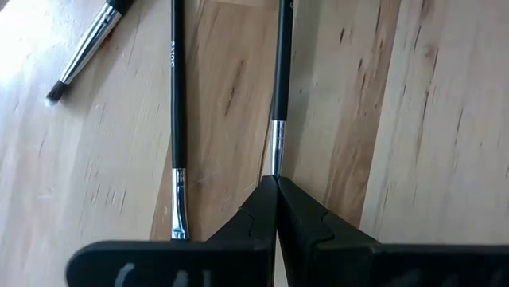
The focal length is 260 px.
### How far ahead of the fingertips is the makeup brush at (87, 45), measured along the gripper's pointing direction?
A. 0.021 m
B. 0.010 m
A.

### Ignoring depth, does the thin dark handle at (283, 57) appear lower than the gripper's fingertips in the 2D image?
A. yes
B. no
B.

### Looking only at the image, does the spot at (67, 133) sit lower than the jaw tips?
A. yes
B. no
B.

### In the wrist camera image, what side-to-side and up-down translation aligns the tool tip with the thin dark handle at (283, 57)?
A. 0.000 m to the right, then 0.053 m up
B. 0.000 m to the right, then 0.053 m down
A.

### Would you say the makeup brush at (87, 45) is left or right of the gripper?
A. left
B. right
A.

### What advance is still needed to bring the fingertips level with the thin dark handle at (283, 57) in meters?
0.006 m

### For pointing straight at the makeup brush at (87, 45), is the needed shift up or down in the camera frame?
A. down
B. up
B.

